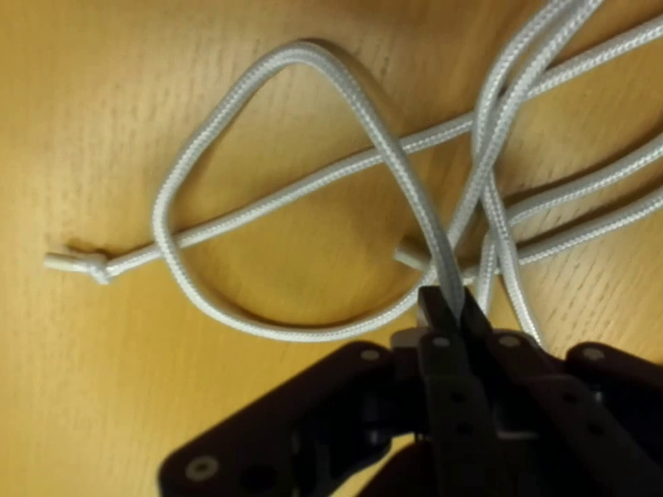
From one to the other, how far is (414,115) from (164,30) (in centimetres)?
9.3

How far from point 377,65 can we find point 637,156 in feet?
0.32

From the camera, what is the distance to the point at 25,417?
27.1 centimetres

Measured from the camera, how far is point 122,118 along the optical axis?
0.20 m

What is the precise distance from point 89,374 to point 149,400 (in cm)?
3.1

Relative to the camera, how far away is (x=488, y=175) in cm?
18.0

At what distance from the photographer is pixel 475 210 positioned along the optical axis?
0.19 meters

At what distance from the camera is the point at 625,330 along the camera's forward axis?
20.6cm

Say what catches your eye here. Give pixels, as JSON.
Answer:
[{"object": "rope", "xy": [418, 197]}]

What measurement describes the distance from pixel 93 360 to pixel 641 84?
258mm

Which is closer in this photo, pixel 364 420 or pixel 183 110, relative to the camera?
pixel 364 420

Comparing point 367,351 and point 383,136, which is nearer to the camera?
point 367,351

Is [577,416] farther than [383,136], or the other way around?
[383,136]

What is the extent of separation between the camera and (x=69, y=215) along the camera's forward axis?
21.7 cm

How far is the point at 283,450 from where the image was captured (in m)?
0.09

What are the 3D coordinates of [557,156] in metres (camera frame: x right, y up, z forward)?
(0.082, 0.033, 0.180)

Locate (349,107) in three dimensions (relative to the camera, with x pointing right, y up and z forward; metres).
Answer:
(0.007, 0.051, 0.183)

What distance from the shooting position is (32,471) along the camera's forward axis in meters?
0.29
